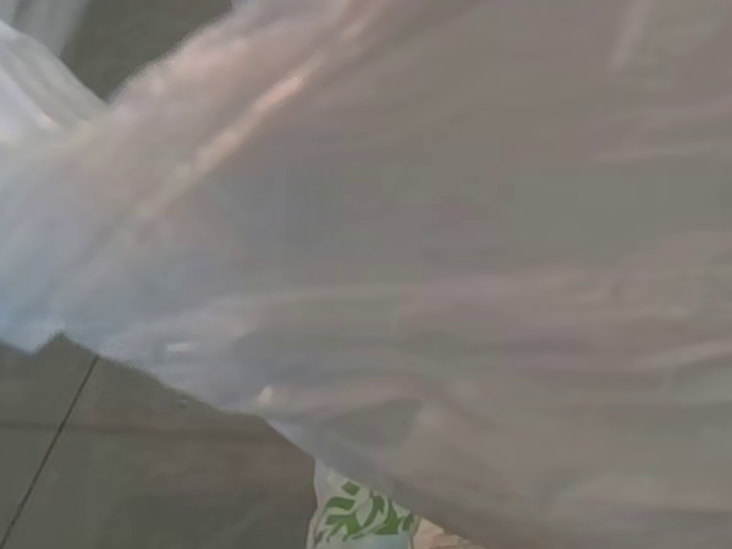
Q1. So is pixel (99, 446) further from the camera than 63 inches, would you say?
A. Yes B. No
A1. B. No

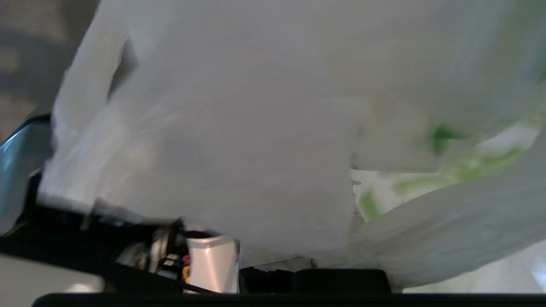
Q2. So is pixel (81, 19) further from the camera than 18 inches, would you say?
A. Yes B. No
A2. A. Yes

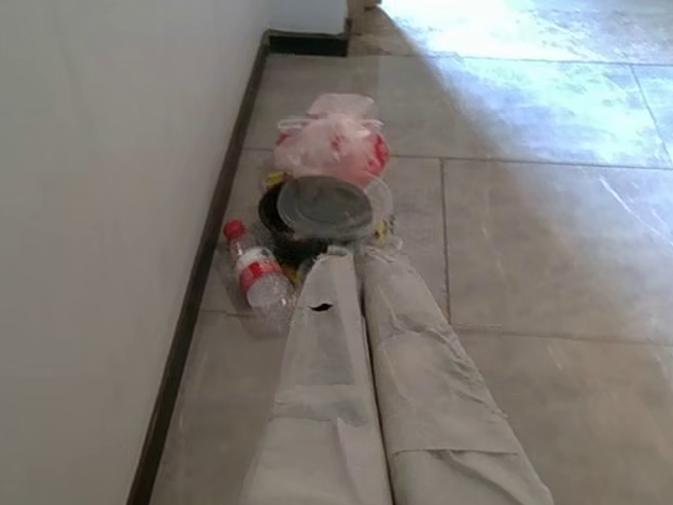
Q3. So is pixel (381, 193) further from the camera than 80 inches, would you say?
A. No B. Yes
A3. A. No

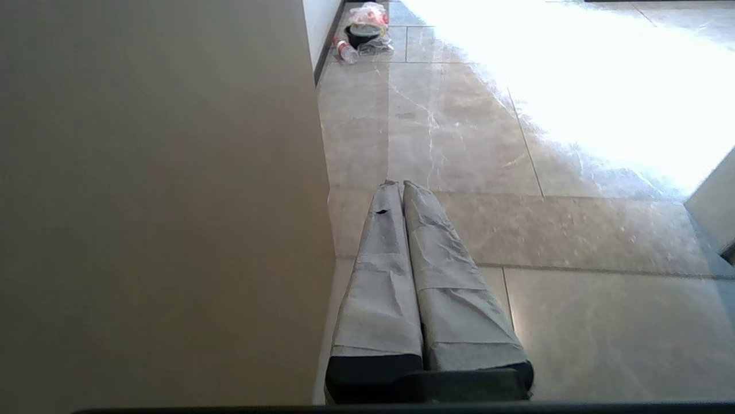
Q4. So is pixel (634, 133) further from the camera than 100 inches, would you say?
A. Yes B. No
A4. B. No

